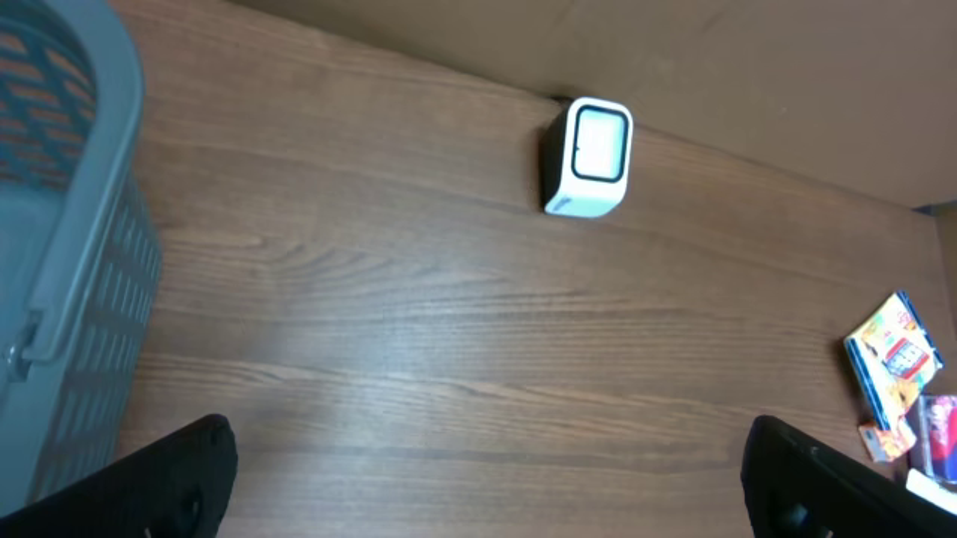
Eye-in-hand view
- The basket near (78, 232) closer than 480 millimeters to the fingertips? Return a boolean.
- True
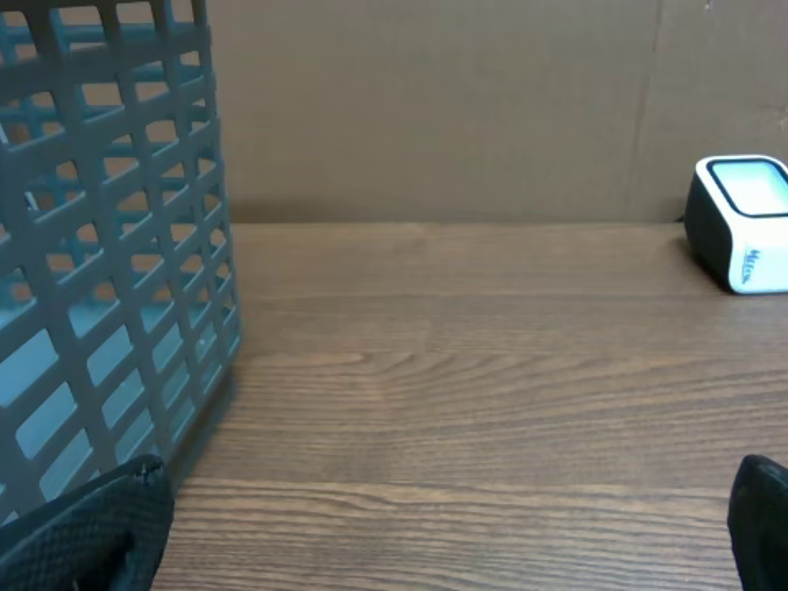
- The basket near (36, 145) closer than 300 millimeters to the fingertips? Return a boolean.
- True
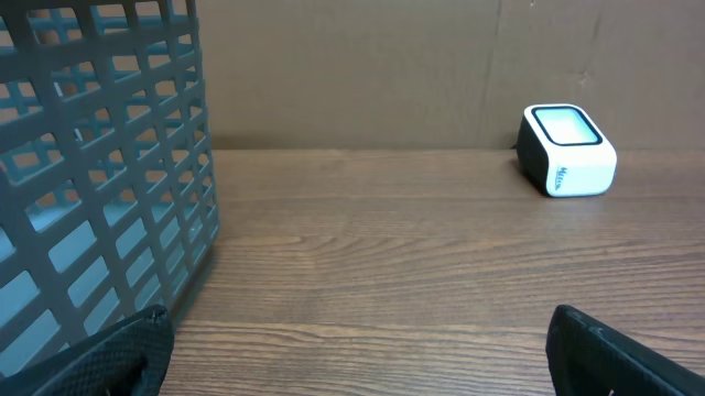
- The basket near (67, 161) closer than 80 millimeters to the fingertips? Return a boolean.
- False
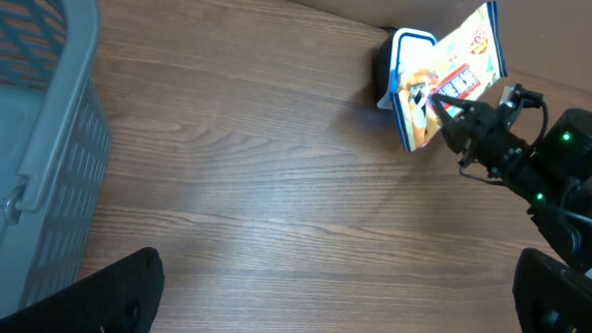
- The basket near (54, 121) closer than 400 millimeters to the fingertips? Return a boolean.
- True
